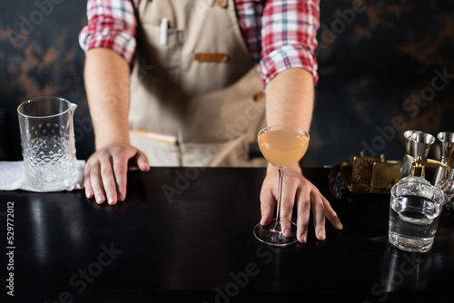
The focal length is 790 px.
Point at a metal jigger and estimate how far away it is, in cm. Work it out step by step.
Location: (415, 149)
Edge pixels: (400, 177), (424, 132)
Span in pixels = √((424 − 400)² + (177 − 132)²) = 51 px
Real span ≈ 7.9 cm
Depth = focal length × real span / span in pixels = 790 × 7.9 / 51 = 122.4 cm
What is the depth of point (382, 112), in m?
2.230
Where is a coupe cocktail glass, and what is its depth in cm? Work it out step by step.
Location: (281, 158)
Edge pixels: (274, 245), (284, 126)
Span in pixels = √((284 − 274)² + (245 − 126)²) = 119 px
Real span ≈ 17.8 cm
Depth = focal length × real span / span in pixels = 790 × 17.8 / 119 = 118.2 cm
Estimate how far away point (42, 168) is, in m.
1.297
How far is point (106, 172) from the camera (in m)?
1.305
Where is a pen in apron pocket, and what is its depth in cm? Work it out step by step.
Location: (163, 31)
Edge pixels: (163, 44), (164, 18)
Span in pixels = √((164 − 163)² + (44 − 18)²) = 26 px
Real span ≈ 5.5 cm
Depth = focal length × real span / span in pixels = 790 × 5.5 / 26 = 167.1 cm
